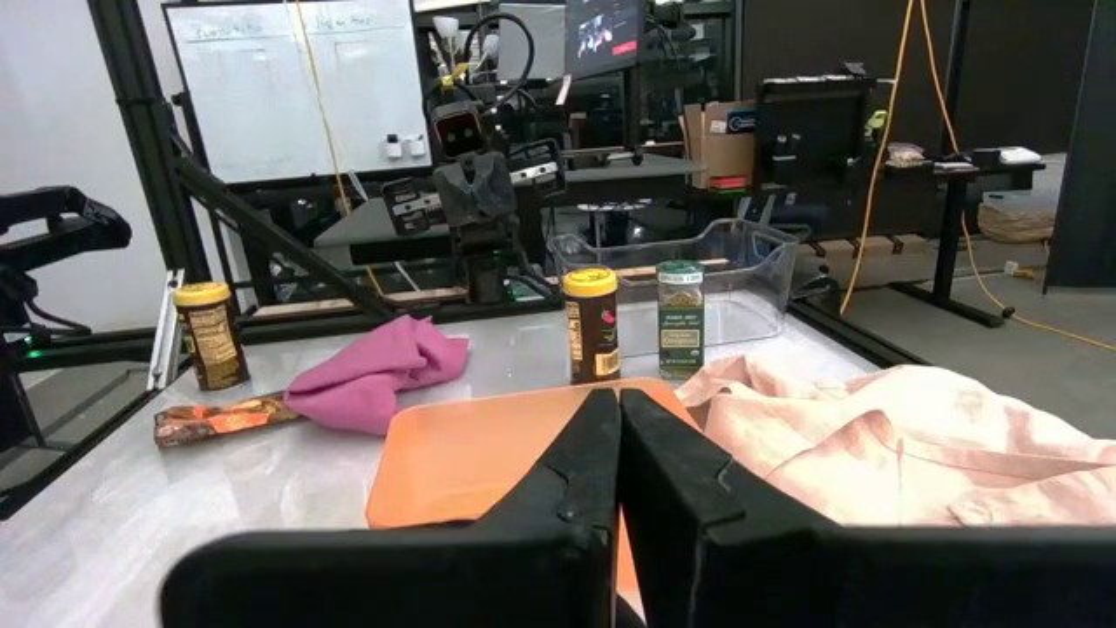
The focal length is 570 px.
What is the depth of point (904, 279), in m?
3.180
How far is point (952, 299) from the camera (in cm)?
295.3
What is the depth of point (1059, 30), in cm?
207.1
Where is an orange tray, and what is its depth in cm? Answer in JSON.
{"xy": [462, 447], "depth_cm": 38.4}
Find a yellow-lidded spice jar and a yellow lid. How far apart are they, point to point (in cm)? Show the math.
Yellow-lidded spice jar: at (203, 299), depth ~ 56.8 cm
Yellow lid: at (590, 281), depth ~ 50.2 cm
Gap in the image plane ~ 38.9 cm
Depth gap = 56.8 - 50.2 = 6.6 cm
Total distance = sqrt(gap in the image plane**2 + depth gap**2) = sqrt(38.9**2 + 6.6**2) = 39.5 cm
